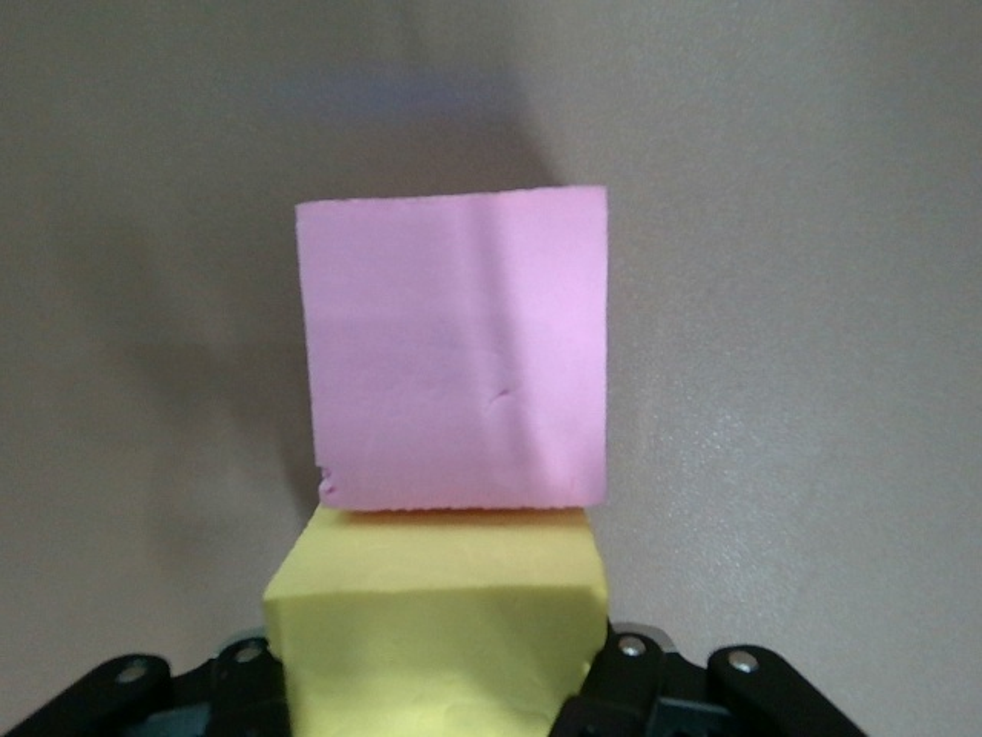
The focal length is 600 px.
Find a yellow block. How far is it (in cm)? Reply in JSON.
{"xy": [418, 622], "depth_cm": 10.6}
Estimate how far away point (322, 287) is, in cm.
11.6
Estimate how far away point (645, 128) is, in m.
0.161
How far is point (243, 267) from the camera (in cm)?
17.5
